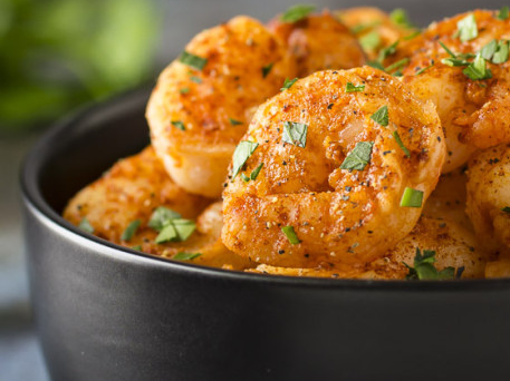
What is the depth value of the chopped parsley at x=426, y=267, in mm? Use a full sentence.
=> Measured from the camera, the chopped parsley at x=426, y=267 is 280 mm away.
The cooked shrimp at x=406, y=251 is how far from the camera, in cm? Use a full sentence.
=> From where the picture was taken, the cooked shrimp at x=406, y=251 is about 28.4 cm away.
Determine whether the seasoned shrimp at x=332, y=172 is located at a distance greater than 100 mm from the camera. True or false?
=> True.
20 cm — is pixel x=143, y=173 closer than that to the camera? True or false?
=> False.
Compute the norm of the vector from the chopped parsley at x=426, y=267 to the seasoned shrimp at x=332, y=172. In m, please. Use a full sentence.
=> A string stretched from the chopped parsley at x=426, y=267 to the seasoned shrimp at x=332, y=172 would measure 0.026 m.
